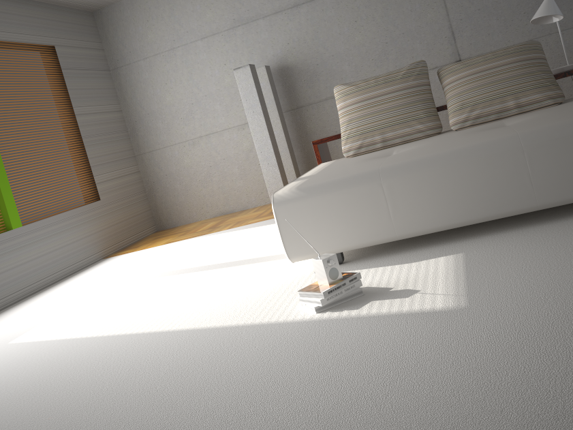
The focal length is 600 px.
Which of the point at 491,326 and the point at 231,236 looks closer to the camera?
the point at 491,326

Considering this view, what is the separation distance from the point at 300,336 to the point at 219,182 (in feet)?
18.1

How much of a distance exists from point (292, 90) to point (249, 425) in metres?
5.94

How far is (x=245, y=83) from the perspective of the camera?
6.65 meters

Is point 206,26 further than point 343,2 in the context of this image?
Yes

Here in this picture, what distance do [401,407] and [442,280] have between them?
44.3 inches

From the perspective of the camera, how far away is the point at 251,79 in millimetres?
6623

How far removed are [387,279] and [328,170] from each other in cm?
127

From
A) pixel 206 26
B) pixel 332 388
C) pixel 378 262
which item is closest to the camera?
pixel 332 388

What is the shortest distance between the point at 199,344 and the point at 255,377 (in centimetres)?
66

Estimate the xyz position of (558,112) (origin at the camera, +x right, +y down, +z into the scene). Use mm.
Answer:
(1677, -635, 3689)

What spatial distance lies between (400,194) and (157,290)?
2024mm

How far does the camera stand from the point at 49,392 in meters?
2.88

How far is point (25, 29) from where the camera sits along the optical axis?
6.60 metres

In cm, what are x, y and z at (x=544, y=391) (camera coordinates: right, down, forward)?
(70, 48, 170)

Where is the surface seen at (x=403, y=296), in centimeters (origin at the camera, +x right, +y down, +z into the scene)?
(53, 37, 279)

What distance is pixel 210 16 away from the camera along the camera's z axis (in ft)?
24.8

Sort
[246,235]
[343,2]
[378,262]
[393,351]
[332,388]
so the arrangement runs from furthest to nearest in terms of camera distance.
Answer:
[343,2] → [246,235] → [378,262] → [393,351] → [332,388]

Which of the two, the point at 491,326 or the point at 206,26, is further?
the point at 206,26

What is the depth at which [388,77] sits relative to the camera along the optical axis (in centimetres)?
478

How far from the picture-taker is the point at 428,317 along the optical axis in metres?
2.46

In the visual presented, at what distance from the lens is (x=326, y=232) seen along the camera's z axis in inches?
141

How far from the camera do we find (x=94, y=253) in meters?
6.99
